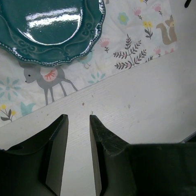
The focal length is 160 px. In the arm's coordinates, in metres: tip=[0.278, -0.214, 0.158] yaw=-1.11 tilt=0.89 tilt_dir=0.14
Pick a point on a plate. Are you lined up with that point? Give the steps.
Plate: pixel (46, 28)
Spot straight below the gripper: (50, 105)
Gap right in the picture ≈ -0.007 m
Gap up in the picture ≈ 0.128 m
Picture right, in the arm's axes = (cos(yaw), sin(yaw)) = (cos(-1.11), sin(-1.11)) = (0.445, -0.896)
Picture up, in the arm's axes = (-sin(yaw), cos(yaw)) = (0.896, 0.445)
Move = gap right × picture right + gap up × picture up = -0.007 × (0.445, -0.896) + 0.128 × (0.896, 0.445) = (0.112, 0.063) m
New position = tip + move = (0.278, -0.214) + (0.112, 0.063) = (0.390, -0.151) m
Distance to move = √(0.112² + 0.063²) = 0.129 m
Lined up (within 0.02 m)? 0.129 ≥ 0.02, so no
